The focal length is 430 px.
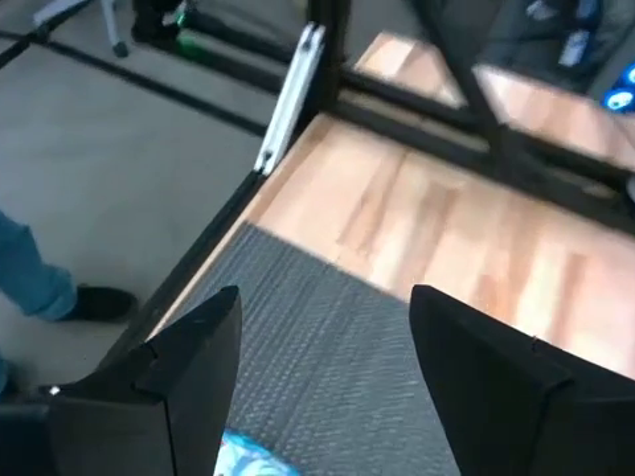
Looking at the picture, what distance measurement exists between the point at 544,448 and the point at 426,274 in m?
0.35

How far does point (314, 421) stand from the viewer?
1.093 feet

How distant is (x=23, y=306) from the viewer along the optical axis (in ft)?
3.52

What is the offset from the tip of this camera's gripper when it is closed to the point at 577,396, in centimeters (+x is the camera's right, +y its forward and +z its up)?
(3.1, -4.9, -0.4)

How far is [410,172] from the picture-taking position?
474 mm

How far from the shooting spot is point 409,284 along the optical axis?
1.318ft

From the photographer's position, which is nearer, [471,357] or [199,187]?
[471,357]

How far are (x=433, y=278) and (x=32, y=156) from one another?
1.60 meters

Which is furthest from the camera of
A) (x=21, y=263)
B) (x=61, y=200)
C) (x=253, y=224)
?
(x=61, y=200)

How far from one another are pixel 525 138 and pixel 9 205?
1.53 m

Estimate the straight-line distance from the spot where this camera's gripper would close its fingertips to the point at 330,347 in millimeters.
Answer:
266

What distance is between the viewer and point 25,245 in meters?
1.00

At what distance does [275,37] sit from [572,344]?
1.602ft

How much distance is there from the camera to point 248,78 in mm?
533

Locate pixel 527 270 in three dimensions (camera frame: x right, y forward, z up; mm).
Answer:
(198, 418, -31)

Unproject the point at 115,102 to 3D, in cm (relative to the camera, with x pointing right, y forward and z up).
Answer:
(-79.9, 165.3, 53.8)

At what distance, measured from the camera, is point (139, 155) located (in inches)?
59.73

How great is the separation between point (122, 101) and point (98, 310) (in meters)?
0.90

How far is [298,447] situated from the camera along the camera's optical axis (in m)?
0.32

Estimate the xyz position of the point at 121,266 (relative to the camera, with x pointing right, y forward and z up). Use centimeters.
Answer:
(-60.0, 128.2, -8.6)

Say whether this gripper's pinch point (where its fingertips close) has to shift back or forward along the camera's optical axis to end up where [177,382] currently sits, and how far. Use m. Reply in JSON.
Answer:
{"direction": "back", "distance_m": 0.050}

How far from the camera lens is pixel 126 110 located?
163.5cm

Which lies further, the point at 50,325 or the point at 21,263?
the point at 50,325

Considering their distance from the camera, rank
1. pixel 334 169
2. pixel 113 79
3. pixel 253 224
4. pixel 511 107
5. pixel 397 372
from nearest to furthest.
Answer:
pixel 397 372 < pixel 253 224 < pixel 334 169 < pixel 511 107 < pixel 113 79

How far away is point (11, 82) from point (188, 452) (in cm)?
214.1

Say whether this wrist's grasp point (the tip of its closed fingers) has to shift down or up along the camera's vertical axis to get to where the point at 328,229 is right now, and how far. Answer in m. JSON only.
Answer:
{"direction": "up", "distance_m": 0.026}

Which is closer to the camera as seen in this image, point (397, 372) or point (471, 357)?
point (471, 357)
